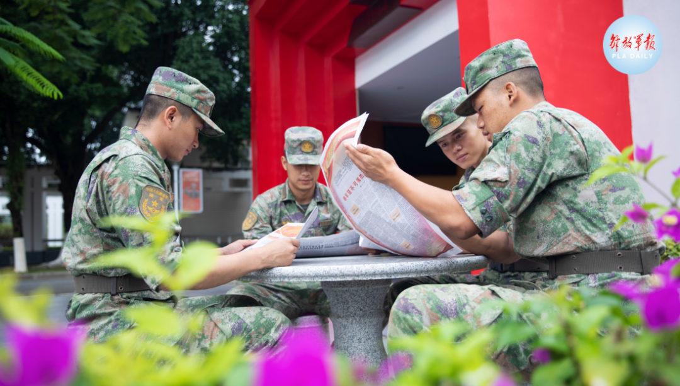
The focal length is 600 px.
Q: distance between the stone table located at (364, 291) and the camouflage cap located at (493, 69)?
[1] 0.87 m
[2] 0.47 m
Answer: 1
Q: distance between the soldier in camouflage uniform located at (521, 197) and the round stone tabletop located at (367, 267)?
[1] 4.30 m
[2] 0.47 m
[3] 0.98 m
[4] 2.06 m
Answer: 2
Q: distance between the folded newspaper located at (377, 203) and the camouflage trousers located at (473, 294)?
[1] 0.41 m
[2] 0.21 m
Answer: 1
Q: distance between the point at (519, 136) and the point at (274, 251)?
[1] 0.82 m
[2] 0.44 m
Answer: 1
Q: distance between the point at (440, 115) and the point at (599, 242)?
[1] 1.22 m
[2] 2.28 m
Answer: 1
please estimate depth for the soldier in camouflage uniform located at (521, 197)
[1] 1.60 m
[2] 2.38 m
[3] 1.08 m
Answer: 1
